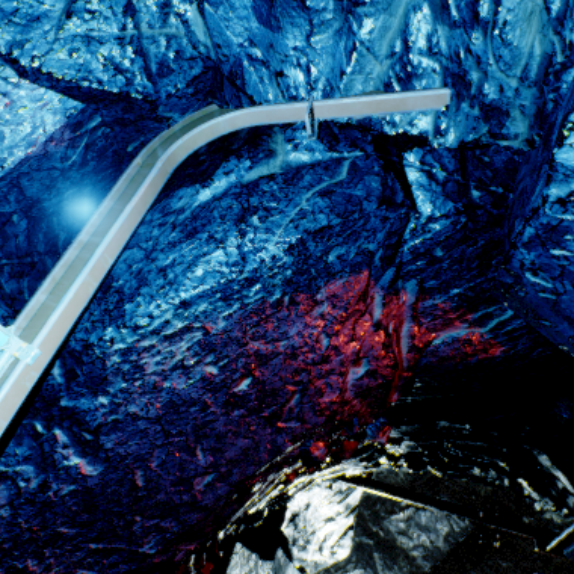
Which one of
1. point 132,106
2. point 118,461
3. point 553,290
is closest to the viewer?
point 553,290

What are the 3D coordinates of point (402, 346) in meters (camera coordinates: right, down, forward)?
(0.78, 0.38, 3.35)

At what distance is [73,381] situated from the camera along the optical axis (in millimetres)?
2558

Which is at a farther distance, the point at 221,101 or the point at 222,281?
the point at 221,101

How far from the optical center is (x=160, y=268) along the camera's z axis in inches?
101

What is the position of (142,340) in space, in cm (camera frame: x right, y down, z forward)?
(-75, 26, 252)

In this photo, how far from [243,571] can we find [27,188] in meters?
13.5

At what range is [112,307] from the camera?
8.26 ft

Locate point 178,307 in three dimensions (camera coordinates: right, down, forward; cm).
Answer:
(-56, 9, 251)

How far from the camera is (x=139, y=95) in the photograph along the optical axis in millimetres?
2560

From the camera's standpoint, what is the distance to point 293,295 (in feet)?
8.97

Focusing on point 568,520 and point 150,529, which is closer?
point 150,529

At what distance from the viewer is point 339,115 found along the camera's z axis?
270 centimetres

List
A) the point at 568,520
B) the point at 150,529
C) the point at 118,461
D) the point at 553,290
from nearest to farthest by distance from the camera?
1. the point at 553,290
2. the point at 118,461
3. the point at 150,529
4. the point at 568,520

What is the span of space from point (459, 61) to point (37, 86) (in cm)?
217

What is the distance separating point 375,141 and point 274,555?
1420cm

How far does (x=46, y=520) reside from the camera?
2823 mm

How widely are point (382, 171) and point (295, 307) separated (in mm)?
941

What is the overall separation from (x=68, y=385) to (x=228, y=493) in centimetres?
127

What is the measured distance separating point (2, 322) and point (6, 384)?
0.71 metres

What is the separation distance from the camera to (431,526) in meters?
16.4

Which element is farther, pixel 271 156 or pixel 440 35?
pixel 271 156

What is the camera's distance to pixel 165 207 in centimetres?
274
